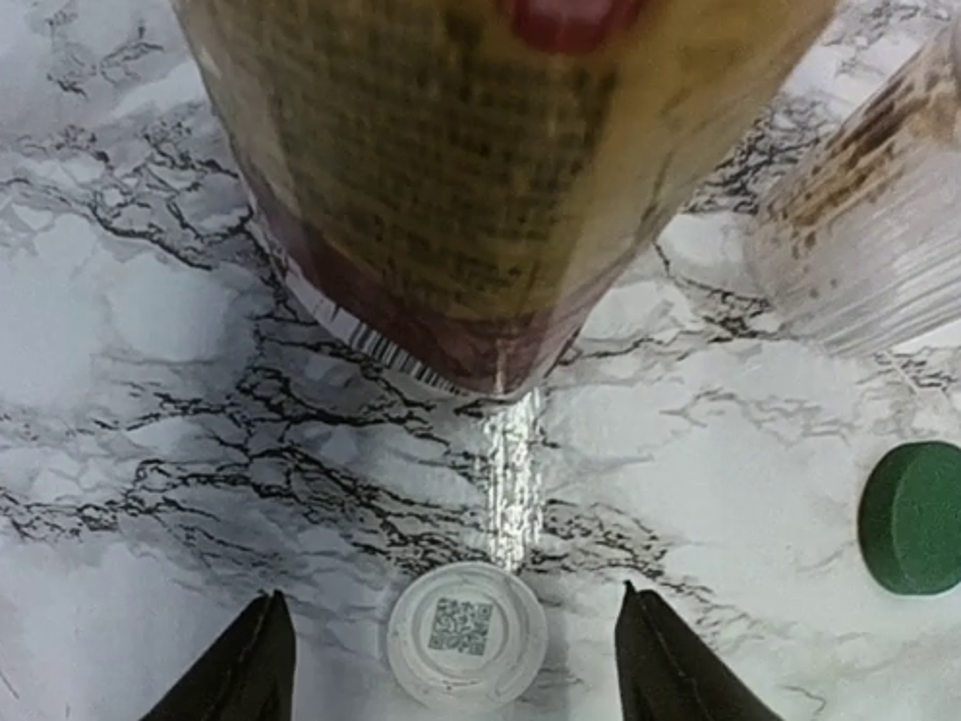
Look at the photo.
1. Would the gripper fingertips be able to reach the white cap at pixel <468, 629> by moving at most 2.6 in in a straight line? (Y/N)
Y
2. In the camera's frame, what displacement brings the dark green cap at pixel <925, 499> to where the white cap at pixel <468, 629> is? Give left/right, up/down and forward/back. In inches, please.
left 4.4 in, then down 0.7 in, then back 0.1 in
